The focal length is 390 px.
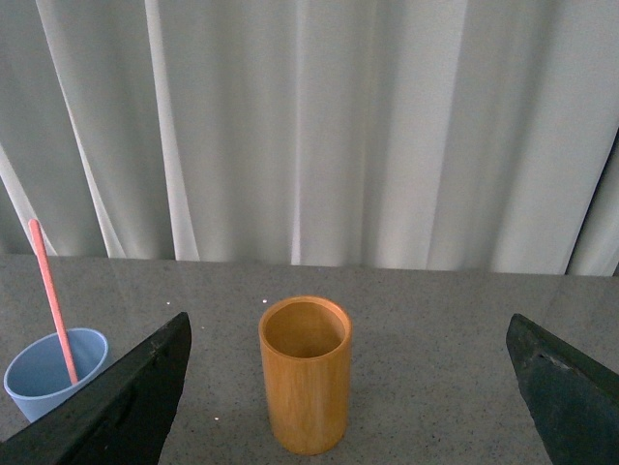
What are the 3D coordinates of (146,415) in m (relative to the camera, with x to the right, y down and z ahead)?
(-0.034, 0.037, 0.079)

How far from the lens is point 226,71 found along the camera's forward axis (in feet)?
1.698

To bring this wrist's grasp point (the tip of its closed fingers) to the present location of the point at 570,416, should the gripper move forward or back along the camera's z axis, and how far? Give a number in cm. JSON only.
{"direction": "back", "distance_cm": 2.2}

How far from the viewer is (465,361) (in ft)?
1.541

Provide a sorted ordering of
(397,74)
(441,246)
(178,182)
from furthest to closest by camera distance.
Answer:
(441,246) > (178,182) > (397,74)

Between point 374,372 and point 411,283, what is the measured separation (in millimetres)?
198

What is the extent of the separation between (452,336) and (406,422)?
154 millimetres

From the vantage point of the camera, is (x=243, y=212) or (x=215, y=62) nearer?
(x=215, y=62)

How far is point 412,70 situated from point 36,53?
1.672 ft

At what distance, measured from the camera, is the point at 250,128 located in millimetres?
567

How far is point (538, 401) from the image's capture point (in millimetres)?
87

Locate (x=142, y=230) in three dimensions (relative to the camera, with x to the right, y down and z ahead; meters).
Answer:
(-0.285, -0.013, 0.653)

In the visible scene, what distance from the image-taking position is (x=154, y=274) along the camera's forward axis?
634 mm

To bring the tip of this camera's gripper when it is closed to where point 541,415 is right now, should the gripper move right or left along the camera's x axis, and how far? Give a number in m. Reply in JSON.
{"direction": "right", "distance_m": 0.044}

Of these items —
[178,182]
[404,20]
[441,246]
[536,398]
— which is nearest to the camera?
[536,398]

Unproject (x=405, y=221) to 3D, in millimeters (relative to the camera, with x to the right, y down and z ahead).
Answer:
(150, -26, 606)

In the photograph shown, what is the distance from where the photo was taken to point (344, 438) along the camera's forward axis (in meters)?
0.385

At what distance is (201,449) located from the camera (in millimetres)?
376

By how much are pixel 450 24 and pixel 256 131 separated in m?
0.288

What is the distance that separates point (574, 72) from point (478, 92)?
11.8cm

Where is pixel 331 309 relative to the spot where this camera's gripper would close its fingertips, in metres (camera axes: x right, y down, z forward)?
(0.012, 0.044, 0.259)

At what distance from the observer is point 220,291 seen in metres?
0.597

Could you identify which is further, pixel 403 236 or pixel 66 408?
pixel 403 236

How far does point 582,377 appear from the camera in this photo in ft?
0.245

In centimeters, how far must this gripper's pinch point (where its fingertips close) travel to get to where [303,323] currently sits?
28.6

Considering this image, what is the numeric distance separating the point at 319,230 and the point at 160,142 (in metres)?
0.284

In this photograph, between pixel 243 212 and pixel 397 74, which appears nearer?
pixel 397 74
